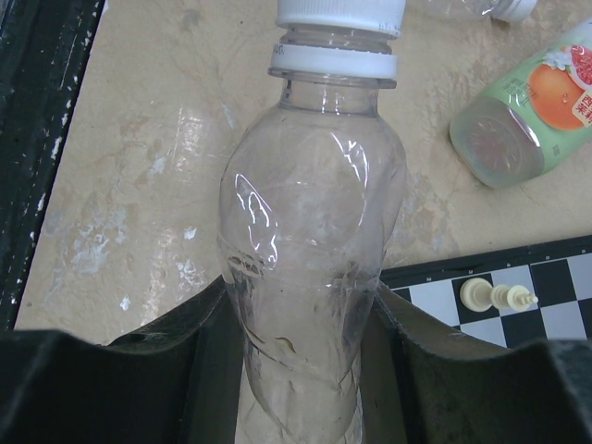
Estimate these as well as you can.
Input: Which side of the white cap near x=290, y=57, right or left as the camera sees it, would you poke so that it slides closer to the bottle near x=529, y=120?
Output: left
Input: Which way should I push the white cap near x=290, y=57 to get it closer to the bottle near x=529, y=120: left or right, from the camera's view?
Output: right
